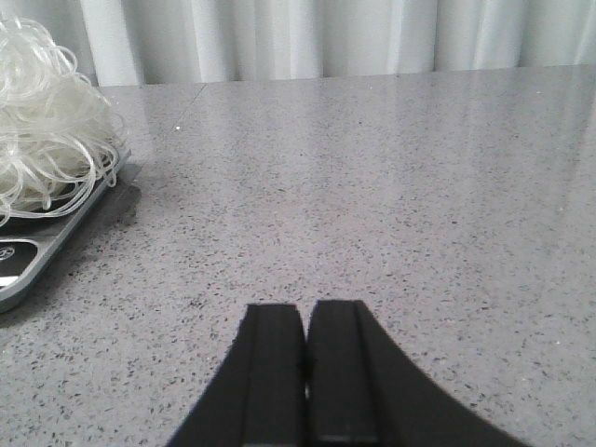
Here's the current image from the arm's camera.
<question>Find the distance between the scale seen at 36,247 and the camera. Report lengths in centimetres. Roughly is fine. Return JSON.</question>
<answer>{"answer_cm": 26}</answer>
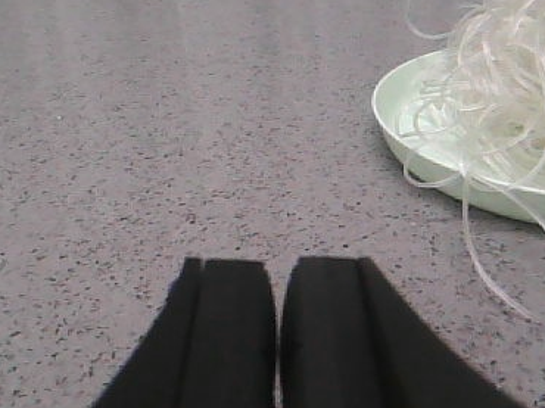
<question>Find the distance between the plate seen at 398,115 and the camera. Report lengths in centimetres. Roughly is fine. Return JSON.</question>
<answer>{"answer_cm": 37}</answer>
